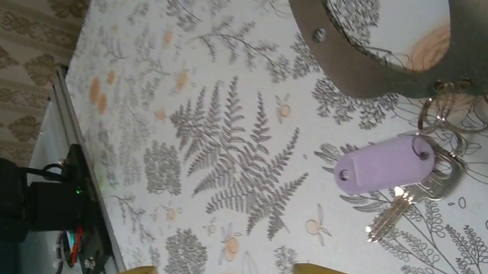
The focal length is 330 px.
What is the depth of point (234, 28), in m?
0.25
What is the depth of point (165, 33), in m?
0.33
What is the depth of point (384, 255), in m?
0.15
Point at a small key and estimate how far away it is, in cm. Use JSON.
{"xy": [440, 184], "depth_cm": 14.1}
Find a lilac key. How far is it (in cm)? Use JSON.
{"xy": [388, 164], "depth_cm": 15.8}
